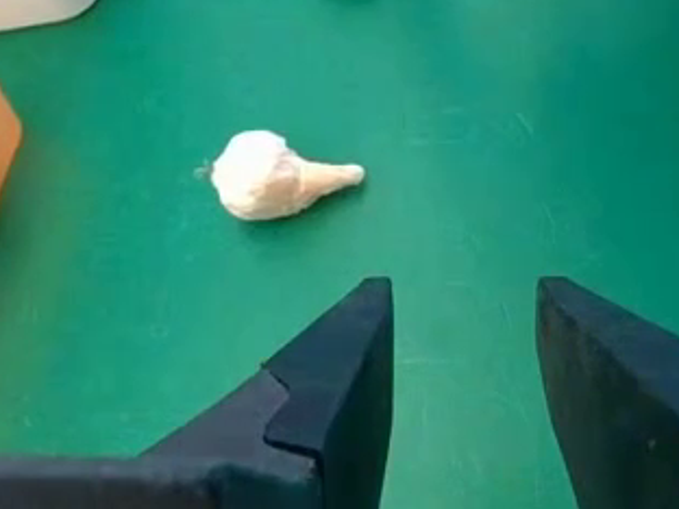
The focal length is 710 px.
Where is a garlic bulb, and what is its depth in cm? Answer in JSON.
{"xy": [266, 181], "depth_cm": 33.0}
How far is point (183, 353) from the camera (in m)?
0.326
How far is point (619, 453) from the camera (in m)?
0.076
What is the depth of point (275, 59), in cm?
41.1
